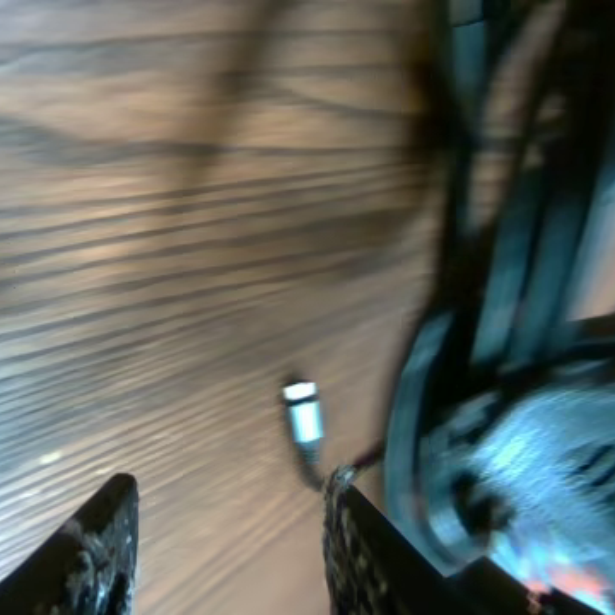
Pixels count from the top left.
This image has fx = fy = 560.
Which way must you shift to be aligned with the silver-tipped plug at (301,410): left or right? Right.
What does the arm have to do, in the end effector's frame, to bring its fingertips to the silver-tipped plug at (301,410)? Right 23 mm / down 51 mm / forward 96 mm.
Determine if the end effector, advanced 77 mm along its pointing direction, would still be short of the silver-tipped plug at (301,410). Yes.
